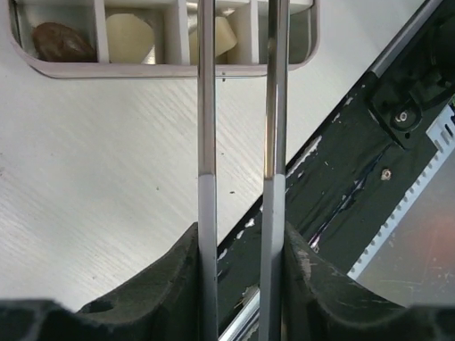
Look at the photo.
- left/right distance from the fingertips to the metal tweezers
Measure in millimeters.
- The left/right displacement of the metal tweezers relative to the tool tip is 9 mm right.
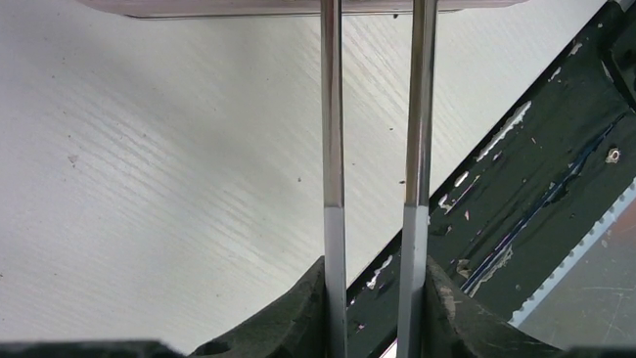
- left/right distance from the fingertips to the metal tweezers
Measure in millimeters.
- The left/right displacement of the metal tweezers relative to the tool tip is 14 mm right.
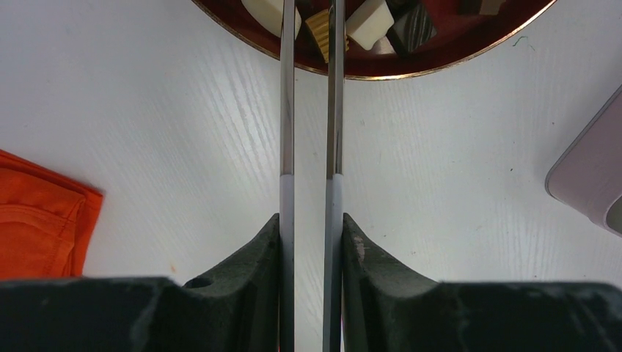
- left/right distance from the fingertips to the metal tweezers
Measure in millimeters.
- The left/right displacement of the metal tweezers relative to the tool tip is 7 mm right.
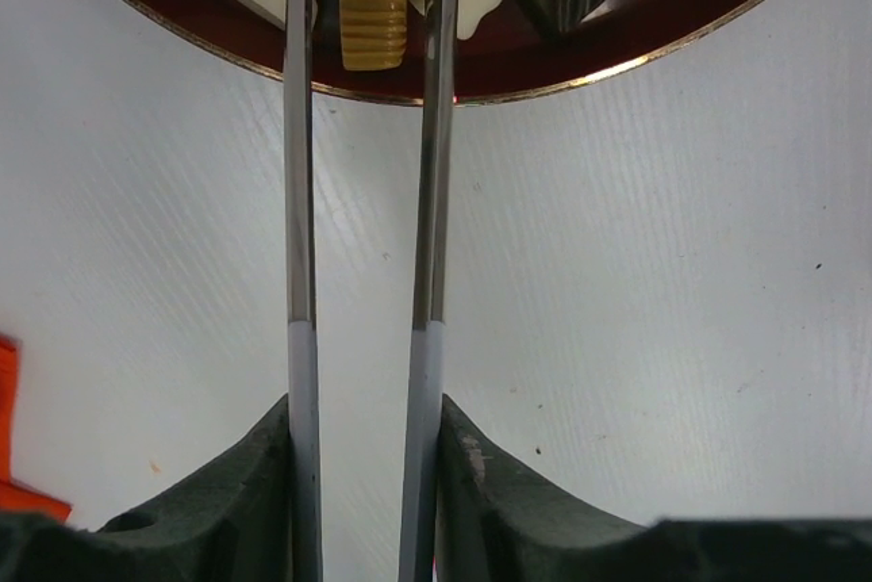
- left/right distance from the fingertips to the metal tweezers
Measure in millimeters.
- The left/right displacement of the metal tweezers relative to the tool tip is 11 mm right.
